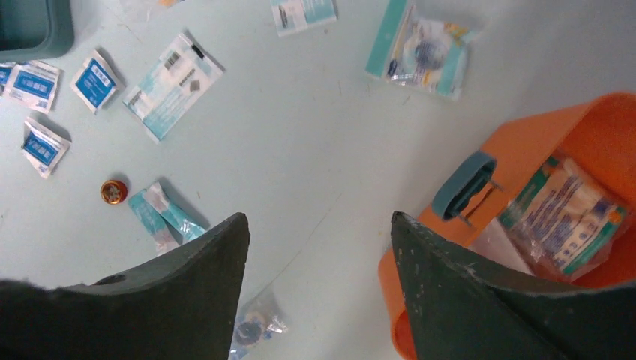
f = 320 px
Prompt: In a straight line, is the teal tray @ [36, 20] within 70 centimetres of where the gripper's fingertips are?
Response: Yes.

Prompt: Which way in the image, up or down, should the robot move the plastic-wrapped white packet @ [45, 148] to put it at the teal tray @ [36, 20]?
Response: Up.

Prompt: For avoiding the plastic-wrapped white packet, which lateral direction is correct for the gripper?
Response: Right.

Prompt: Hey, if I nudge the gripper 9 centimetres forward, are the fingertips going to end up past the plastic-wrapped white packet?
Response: No.

